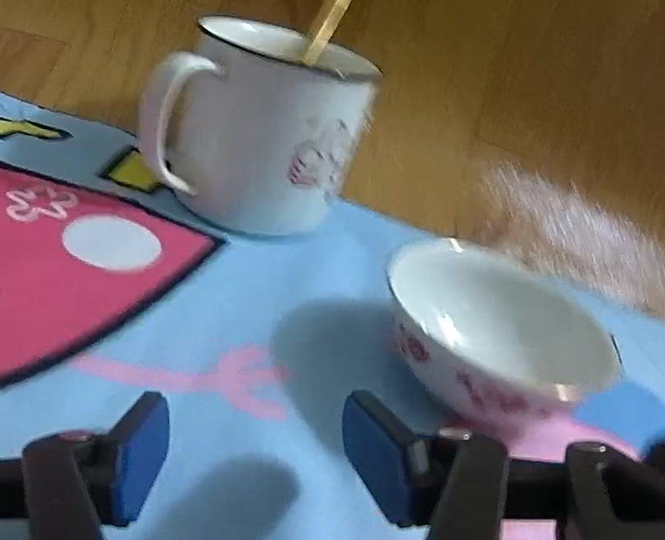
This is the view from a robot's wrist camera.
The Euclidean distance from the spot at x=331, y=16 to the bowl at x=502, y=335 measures eight inches.
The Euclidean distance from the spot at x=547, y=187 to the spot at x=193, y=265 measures ten inches.
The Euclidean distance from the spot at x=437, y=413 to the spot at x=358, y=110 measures six inches.
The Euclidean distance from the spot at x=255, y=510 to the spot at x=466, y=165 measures eleven inches.
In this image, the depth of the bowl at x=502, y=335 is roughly ten inches.
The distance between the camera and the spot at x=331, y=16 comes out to thirteen inches.
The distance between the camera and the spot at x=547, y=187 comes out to fifteen inches.
